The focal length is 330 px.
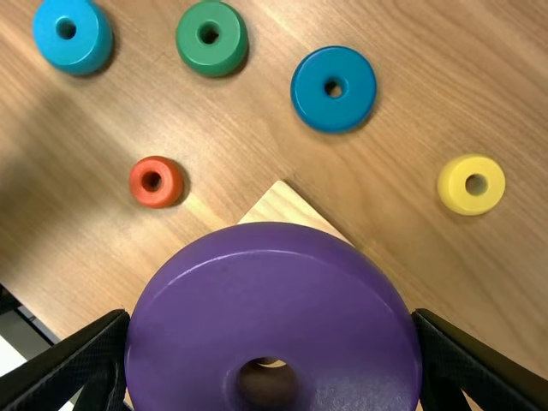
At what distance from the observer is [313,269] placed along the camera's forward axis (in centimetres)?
7.6

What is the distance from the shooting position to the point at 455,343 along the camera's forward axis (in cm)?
7.0

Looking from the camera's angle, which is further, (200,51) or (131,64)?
(131,64)

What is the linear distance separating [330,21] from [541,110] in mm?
185

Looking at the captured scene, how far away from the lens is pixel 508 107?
0.875 feet

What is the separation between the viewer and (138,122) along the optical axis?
0.29 metres

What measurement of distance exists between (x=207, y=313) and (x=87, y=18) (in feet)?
0.95

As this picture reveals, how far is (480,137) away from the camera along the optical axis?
0.885 ft

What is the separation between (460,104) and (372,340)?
0.26 meters

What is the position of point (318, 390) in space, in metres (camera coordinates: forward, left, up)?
(0.082, -0.012, -0.045)

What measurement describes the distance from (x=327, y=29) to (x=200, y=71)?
11.0cm

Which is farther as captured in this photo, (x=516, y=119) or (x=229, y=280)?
(x=516, y=119)

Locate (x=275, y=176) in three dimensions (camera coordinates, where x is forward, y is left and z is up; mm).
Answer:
(284, -6, 26)

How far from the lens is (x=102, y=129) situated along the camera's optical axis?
0.29m

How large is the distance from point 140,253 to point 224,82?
16.6 cm

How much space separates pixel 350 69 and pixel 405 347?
22.8 cm

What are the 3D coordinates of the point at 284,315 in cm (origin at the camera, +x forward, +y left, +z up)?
(7.8, -0.4, -2.5)

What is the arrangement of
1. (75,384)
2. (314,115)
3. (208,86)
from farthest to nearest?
(208,86)
(314,115)
(75,384)

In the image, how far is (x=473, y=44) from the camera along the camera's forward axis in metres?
0.27

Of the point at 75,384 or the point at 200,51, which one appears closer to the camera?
the point at 75,384

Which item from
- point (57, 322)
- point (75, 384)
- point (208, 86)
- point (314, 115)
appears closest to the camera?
point (75, 384)

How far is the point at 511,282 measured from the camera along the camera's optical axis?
0.28m

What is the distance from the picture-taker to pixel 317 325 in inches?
3.08
